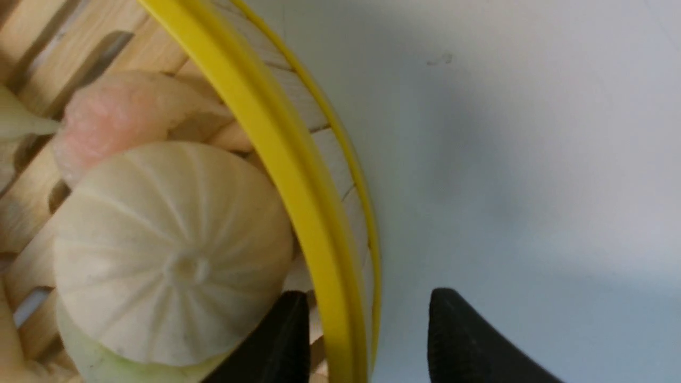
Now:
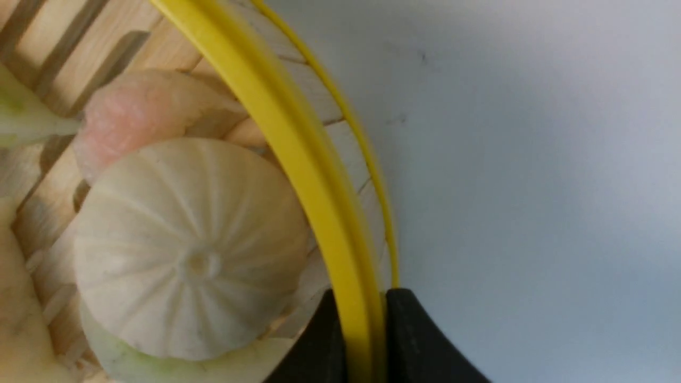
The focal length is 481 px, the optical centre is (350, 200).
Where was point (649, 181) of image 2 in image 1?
out of view
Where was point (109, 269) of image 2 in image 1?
moved
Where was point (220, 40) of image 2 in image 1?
moved
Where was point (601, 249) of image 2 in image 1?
out of view
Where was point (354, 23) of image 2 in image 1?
out of view
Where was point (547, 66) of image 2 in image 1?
out of view
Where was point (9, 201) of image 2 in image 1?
out of view
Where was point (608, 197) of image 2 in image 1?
out of view
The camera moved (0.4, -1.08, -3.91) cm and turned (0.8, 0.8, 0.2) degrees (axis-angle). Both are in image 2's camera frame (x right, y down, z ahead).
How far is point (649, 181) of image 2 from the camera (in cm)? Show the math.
Match in image 1: out of view, so can't triangulate
Depth by eye ~ 17.1 cm
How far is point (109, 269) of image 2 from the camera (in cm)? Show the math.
Match in image 1: it moved, so can't triangulate
Depth by eye ~ 9.3 cm
